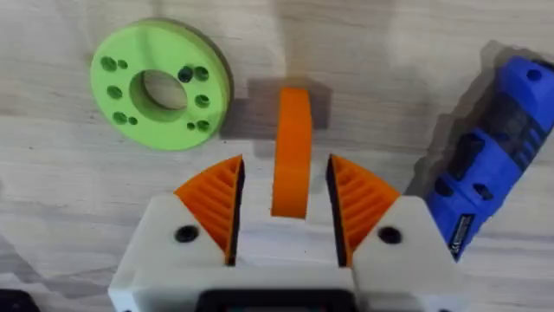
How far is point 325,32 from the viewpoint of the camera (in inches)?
8.00

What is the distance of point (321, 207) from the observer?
0.950ft

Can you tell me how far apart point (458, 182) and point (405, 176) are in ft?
0.148

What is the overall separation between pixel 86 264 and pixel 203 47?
0.291m

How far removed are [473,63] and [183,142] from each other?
20.8 centimetres

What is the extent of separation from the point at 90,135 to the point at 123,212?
0.085 m

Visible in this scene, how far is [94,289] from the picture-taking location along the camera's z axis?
1.219 ft

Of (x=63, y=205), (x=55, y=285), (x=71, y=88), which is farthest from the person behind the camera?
(x=55, y=285)

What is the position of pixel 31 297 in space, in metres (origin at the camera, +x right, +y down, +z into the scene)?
(-0.302, 0.177, 0.382)

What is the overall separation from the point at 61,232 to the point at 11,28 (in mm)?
201

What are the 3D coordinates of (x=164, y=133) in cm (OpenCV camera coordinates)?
(-8.3, -1.3, 22.4)

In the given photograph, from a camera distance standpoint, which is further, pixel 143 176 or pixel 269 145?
pixel 143 176

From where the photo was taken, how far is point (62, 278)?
0.360 meters

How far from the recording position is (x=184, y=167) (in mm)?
267

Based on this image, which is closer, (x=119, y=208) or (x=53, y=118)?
(x=53, y=118)

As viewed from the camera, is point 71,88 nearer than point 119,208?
Yes

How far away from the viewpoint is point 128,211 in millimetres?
297

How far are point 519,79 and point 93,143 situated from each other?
0.302m

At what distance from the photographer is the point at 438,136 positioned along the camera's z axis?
0.803 ft

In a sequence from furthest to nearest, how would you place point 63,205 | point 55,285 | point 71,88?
point 55,285 → point 63,205 → point 71,88

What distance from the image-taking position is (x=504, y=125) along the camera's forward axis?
0.660 feet

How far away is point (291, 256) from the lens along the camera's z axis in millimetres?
329

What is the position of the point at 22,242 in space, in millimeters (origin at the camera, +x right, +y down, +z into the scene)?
(-266, 94, 325)
